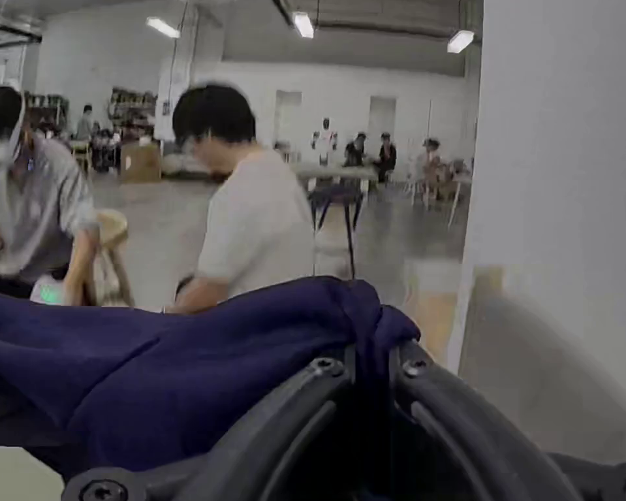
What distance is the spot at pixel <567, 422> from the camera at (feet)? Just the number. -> 1.2
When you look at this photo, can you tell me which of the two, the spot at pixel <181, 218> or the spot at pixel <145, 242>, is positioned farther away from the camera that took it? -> spot at pixel <181, 218>
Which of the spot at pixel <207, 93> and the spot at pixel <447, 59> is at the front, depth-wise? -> spot at pixel <207, 93>
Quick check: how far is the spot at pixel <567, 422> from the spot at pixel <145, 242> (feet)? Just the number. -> 12.7
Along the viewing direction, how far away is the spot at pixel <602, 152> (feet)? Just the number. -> 1.4
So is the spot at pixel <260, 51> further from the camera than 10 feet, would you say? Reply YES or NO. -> YES
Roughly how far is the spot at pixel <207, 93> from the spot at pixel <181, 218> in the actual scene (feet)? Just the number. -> 13.0
